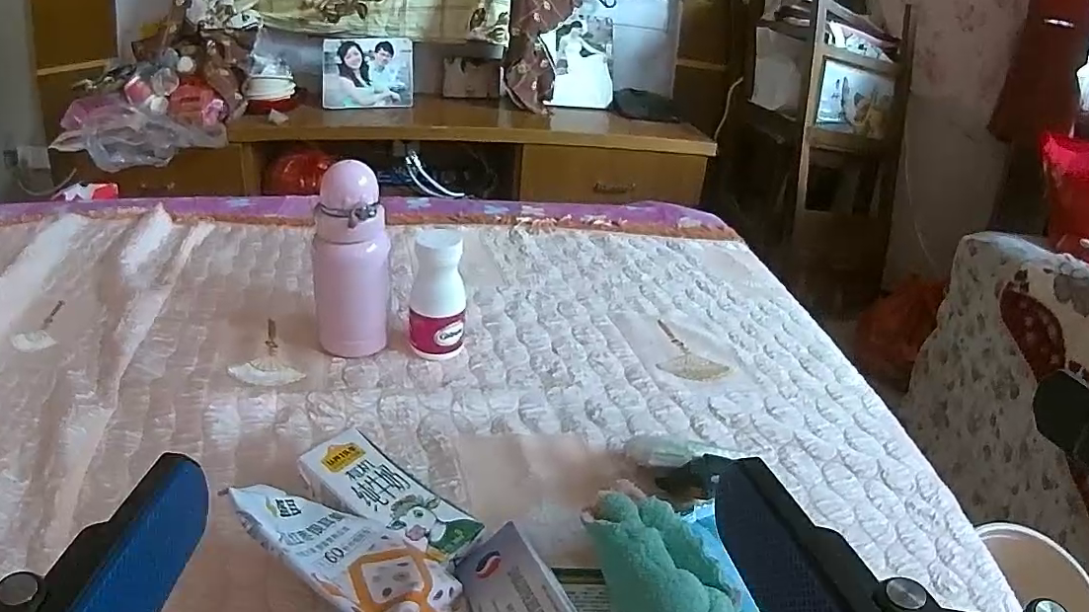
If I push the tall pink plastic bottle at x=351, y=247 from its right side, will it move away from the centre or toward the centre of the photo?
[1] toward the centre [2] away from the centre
[2]
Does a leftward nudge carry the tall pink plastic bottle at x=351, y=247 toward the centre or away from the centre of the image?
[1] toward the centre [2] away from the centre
[2]
